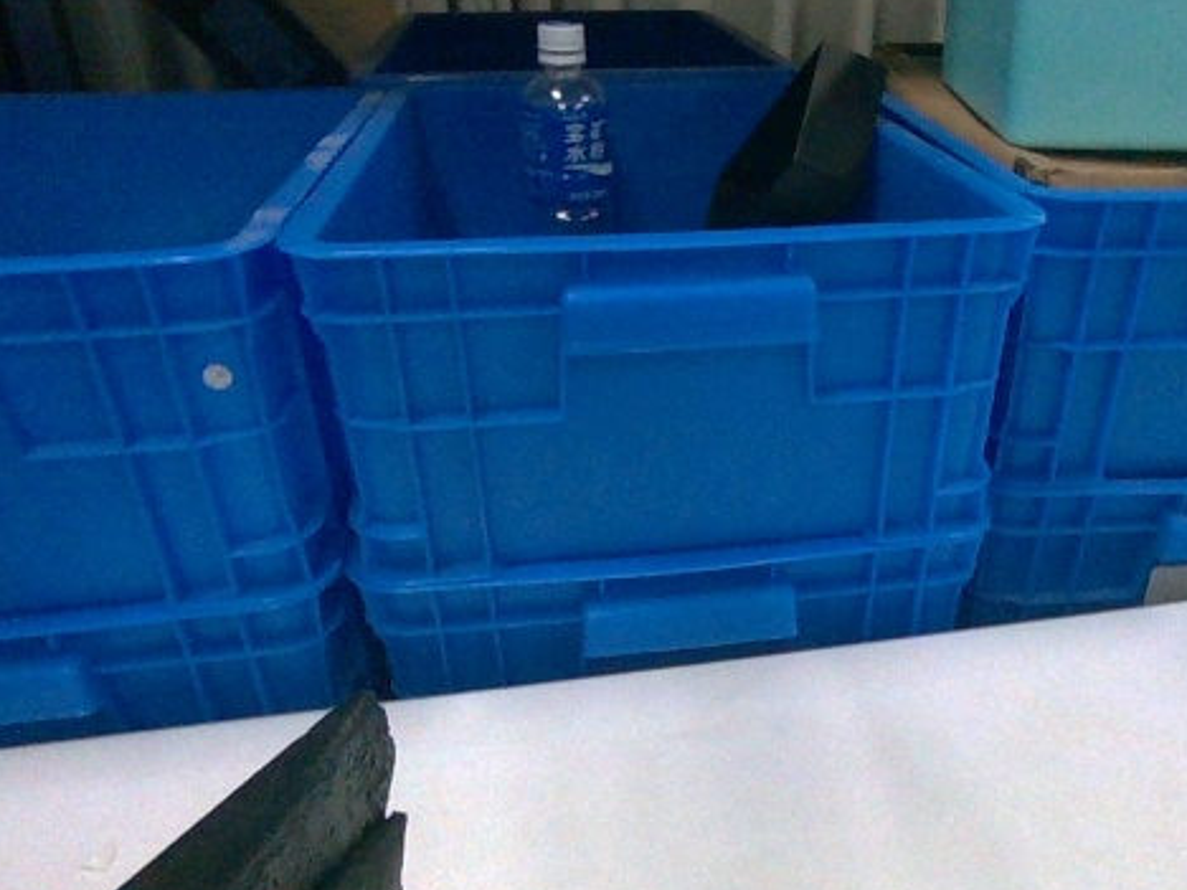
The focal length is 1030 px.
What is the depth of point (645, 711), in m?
0.469
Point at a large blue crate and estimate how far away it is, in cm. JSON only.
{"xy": [544, 622], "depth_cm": 48.7}
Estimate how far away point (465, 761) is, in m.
0.440
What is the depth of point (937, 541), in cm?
50.3
